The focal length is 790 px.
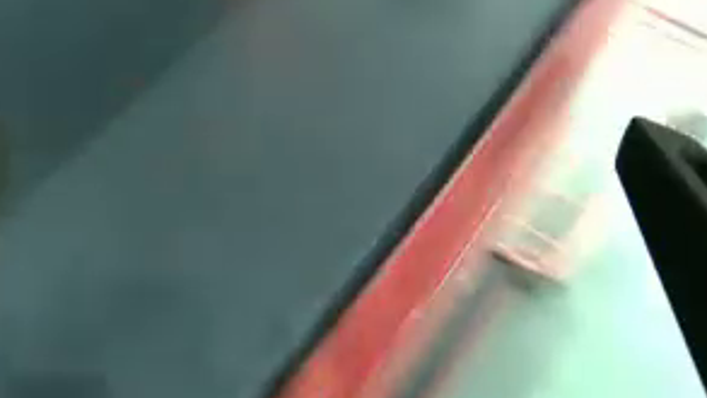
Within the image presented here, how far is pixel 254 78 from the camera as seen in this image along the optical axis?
39.3 cm

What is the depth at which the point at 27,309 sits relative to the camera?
0.31m

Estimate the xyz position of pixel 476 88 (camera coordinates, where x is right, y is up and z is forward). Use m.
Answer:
(0.060, 0.056, 0.406)

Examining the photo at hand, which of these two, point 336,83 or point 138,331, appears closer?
point 138,331

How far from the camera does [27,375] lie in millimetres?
298

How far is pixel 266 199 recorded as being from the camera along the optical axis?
1.167ft

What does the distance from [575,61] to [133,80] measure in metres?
0.24

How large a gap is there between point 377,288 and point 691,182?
0.761 ft

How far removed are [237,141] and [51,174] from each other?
8.7 centimetres

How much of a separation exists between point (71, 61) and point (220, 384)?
7.34 inches

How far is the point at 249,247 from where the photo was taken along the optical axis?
341 mm

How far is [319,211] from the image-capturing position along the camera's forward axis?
356 millimetres

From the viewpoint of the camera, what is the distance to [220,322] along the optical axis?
0.32 meters

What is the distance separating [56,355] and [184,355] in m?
0.05

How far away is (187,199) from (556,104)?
0.21m

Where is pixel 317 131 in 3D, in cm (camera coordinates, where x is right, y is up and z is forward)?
(-1.8, 3.2, 38.0)

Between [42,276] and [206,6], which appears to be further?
[206,6]

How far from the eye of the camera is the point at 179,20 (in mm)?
409

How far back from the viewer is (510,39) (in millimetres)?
427

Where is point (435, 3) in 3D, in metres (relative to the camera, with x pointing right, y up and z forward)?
(0.044, 0.106, 0.436)
